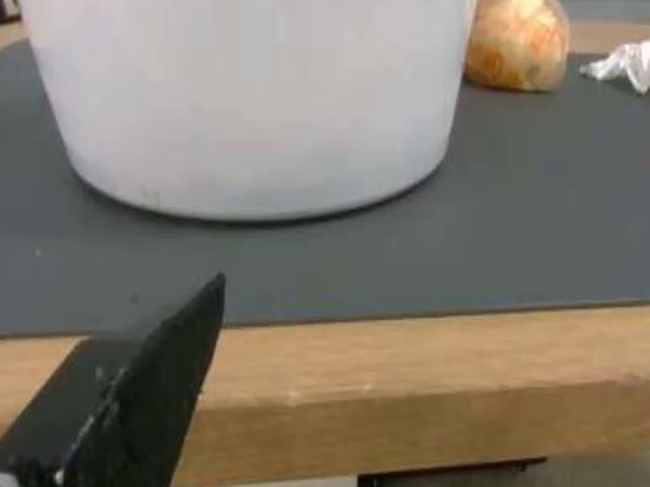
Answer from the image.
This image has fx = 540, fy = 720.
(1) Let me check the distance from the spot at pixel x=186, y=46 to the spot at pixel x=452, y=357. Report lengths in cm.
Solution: 11.6 centimetres or so.
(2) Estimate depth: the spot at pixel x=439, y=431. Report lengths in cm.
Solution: Looks like 15.0 centimetres.
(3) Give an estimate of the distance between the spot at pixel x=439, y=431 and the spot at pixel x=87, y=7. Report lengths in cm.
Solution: About 15.5 centimetres.
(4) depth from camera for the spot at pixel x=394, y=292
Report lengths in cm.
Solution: Around 18.4 centimetres.
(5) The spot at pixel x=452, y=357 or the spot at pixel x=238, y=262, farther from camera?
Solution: Looks like the spot at pixel x=238, y=262.
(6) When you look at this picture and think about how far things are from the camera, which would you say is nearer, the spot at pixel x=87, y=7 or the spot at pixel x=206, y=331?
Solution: The spot at pixel x=206, y=331 is nearer the lens.
